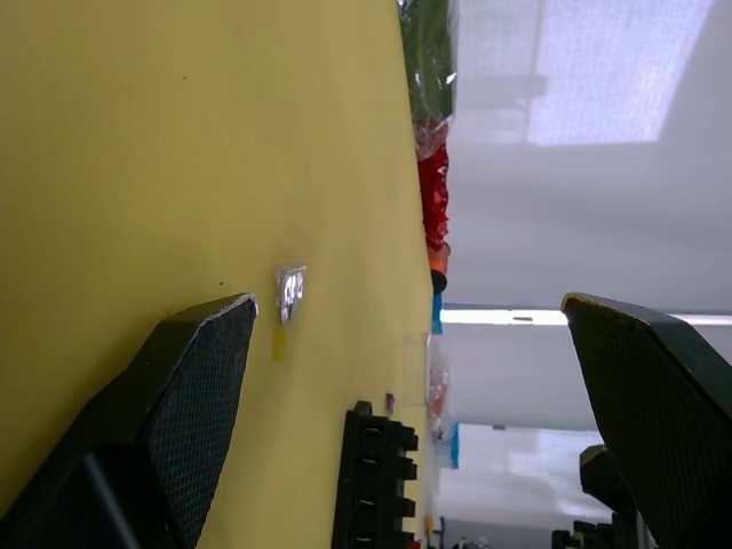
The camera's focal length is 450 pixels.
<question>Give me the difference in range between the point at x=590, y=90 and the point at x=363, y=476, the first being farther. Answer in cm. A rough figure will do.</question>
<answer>67 centimeters</answer>
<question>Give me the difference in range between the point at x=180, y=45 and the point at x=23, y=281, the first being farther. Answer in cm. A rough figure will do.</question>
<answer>3 centimeters</answer>
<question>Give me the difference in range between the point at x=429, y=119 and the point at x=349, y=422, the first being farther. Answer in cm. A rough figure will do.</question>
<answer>28 centimeters</answer>
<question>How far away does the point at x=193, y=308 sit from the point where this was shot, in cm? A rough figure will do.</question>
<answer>9 centimeters</answer>
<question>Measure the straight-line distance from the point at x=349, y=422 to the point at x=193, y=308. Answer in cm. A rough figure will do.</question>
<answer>15 centimeters</answer>
